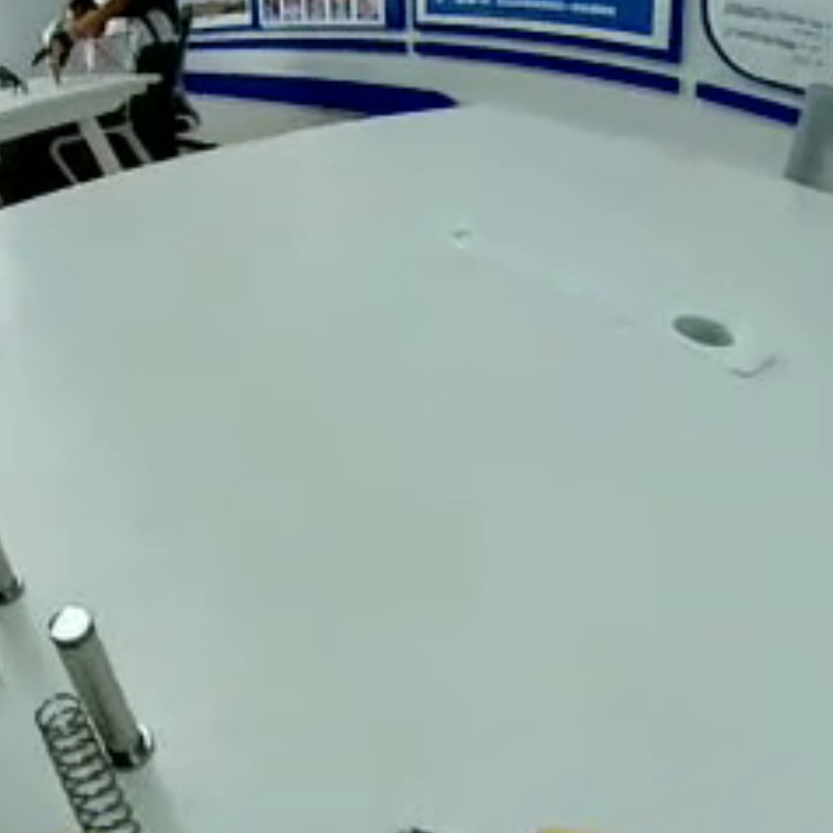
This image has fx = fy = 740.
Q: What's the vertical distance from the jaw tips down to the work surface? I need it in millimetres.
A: 57 millimetres.
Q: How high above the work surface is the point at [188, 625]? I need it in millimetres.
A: 0 millimetres.
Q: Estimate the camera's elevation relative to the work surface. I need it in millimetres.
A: 184 millimetres.
